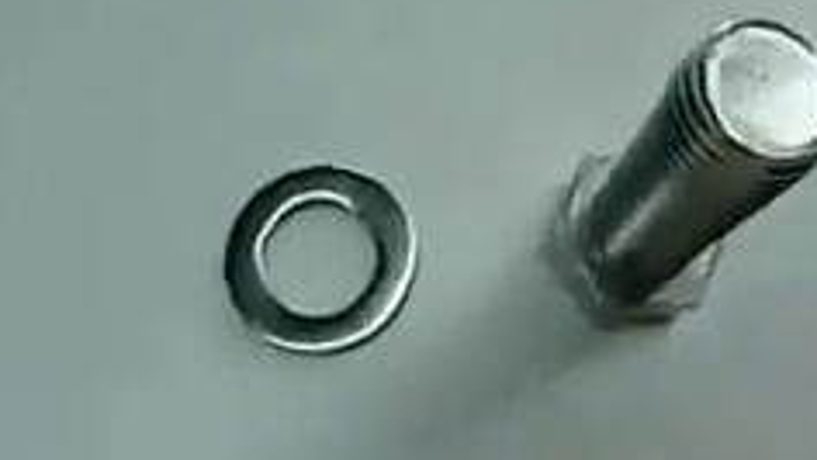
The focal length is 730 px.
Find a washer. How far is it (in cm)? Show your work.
Pixel: (323, 185)
Edges: (226, 261), (417, 261)
Apparent size = 417 − 226 = 191 px
Actual size ≈ 3.6 cm
Distance from the camera = focal length × actual size ÷ apparent size = 730 × 3.6 ÷ 191 = 13.8 cm
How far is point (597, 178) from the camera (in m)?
0.126
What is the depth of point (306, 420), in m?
0.131
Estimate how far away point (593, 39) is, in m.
0.146
